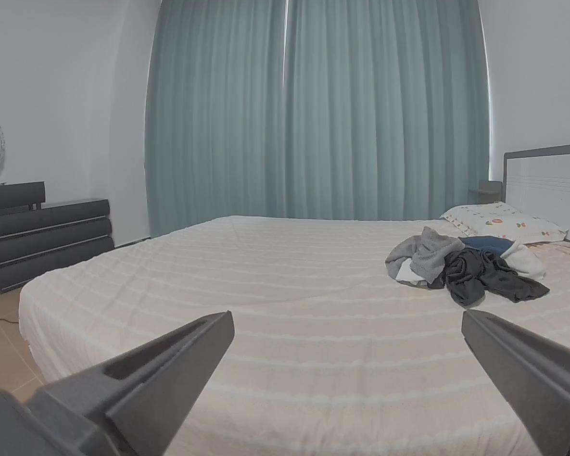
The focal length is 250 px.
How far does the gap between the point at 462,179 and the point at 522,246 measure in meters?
1.325

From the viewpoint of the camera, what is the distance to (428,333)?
0.438 metres

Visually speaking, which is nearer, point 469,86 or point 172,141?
point 469,86

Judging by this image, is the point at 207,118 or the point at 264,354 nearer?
the point at 264,354

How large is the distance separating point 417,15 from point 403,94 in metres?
0.735

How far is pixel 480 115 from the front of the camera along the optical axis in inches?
55.49

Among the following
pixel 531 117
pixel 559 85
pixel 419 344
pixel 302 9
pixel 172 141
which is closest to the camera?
pixel 419 344

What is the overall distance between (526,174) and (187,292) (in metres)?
1.671

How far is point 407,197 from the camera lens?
1756 mm

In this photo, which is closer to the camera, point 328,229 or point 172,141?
point 328,229

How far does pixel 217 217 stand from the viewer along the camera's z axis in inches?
93.69

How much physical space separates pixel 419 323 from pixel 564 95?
121.6 cm

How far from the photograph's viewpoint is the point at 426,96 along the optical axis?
1.527m

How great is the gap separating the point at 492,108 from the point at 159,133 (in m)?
3.105

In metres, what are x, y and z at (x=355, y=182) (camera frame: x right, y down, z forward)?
(0.546, -0.357, 1.870)

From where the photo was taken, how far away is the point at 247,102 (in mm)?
2051

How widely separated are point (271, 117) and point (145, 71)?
1.685 m

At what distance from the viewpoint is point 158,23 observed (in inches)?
88.43

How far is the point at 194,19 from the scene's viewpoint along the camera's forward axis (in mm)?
2082

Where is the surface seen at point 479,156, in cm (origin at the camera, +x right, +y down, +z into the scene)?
(149.9, -53.3, 149.7)

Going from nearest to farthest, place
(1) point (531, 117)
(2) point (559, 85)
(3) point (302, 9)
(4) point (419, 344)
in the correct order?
(4) point (419, 344), (2) point (559, 85), (1) point (531, 117), (3) point (302, 9)

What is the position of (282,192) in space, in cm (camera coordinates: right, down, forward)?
(-2.8, -29.2, 208.4)

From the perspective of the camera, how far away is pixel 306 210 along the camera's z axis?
6.766ft
